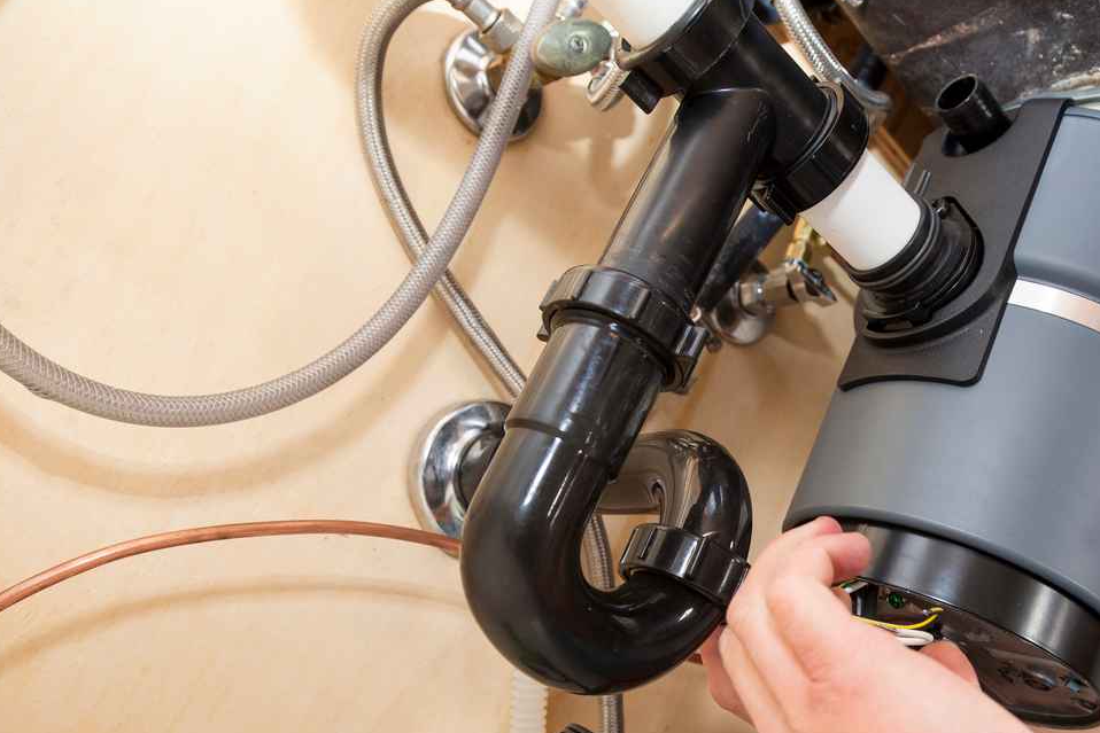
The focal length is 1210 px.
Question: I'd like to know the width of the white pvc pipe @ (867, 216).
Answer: approximately 4 centimeters

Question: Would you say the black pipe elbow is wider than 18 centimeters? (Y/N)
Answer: N

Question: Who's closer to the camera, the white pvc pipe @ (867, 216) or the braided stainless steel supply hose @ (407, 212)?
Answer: the white pvc pipe

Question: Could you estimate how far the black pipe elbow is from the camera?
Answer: approximately 42 centimeters

